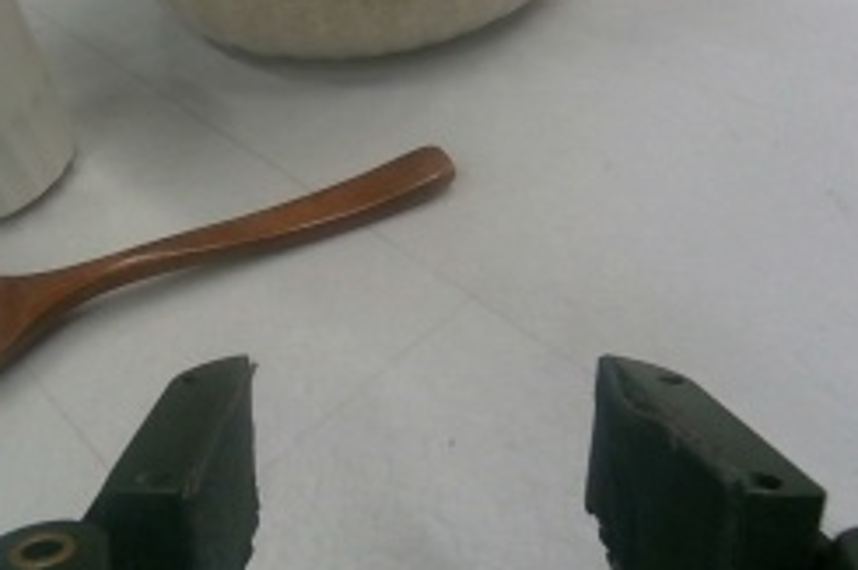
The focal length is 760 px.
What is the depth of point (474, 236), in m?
0.202
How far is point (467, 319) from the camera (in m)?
0.185
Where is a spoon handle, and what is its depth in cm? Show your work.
Location: (404, 180)
Edges: (41, 301), (453, 166)
Size in the image = sqrt((453 - 41)^2 + (301 - 166)^2) = 434 px
True size ≈ 11.6 cm
Depth = focal length * true size / size in the image = 760 * 11.6 / 434 = 20.3 cm
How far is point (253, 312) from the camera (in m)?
0.195
